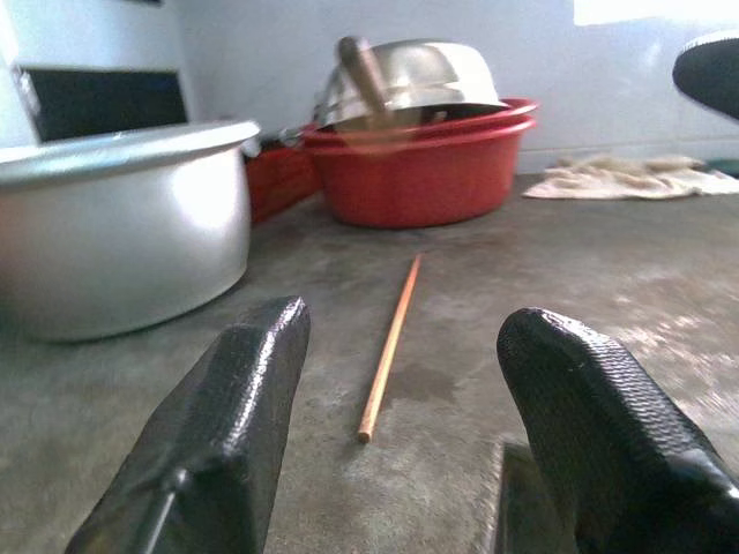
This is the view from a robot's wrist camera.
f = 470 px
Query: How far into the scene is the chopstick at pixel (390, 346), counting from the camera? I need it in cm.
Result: About 26.1 cm
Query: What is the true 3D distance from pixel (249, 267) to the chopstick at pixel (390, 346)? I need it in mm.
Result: About 214 mm
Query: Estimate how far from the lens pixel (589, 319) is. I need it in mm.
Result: About 271 mm
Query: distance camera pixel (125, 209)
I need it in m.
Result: About 0.277 m
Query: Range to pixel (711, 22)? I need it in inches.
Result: About 22.3 in
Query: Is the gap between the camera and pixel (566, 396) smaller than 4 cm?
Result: Nope
